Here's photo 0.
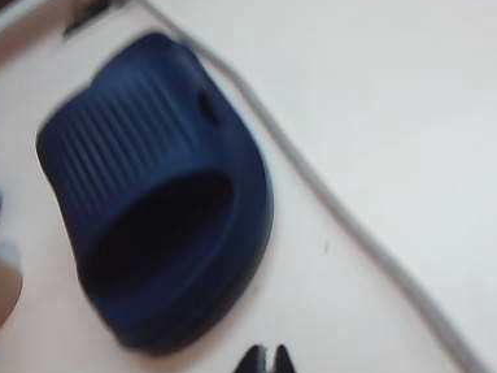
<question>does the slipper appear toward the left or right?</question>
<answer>Left</answer>
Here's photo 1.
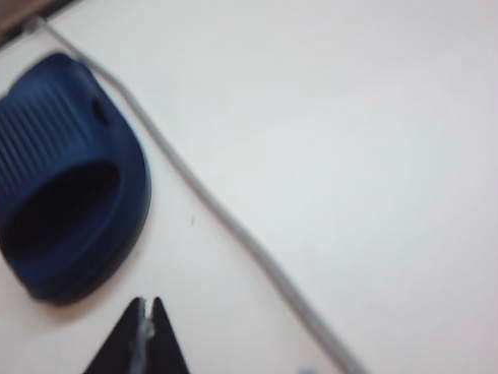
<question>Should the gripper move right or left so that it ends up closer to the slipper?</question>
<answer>Left</answer>
